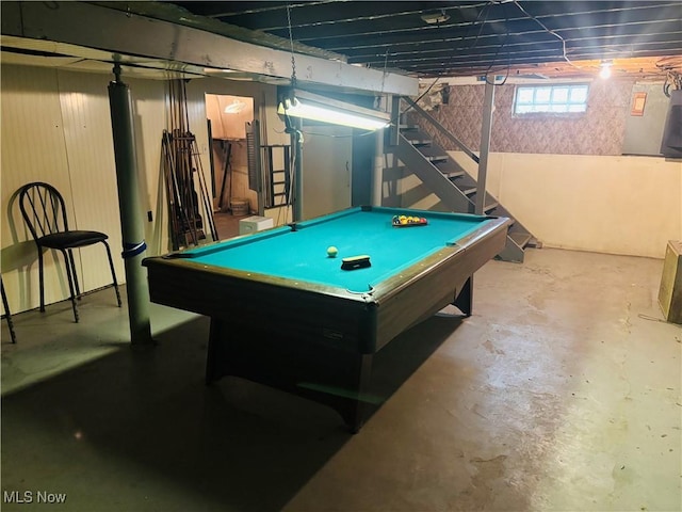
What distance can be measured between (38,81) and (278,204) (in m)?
3.22

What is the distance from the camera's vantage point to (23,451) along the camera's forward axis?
2.21 m

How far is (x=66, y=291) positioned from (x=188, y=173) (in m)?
1.72

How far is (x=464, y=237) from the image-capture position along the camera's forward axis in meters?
3.17

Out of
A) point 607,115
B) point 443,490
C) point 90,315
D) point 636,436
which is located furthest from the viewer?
point 607,115

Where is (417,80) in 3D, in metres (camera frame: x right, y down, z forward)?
(0.95, -2.18, 5.79)

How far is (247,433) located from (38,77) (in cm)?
333

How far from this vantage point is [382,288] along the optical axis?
2.04m

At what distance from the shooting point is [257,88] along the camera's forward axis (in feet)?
19.5

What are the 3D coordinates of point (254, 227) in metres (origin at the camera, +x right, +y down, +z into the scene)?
(-0.91, -0.30, 4.88)

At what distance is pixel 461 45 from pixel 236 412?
127 inches

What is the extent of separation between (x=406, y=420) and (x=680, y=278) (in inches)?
108

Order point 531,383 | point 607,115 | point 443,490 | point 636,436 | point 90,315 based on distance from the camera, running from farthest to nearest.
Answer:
point 607,115, point 90,315, point 531,383, point 636,436, point 443,490

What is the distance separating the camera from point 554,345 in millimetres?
3412

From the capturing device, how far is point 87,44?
2.27 metres

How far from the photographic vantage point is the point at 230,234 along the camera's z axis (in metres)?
6.43

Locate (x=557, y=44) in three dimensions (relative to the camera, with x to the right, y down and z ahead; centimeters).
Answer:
(170, -166, 365)

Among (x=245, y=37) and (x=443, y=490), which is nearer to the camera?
(x=443, y=490)

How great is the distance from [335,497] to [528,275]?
3815 mm

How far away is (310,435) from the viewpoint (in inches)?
92.7

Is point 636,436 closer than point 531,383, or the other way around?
point 636,436

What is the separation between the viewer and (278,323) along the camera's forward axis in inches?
82.9

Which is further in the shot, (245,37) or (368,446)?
(245,37)
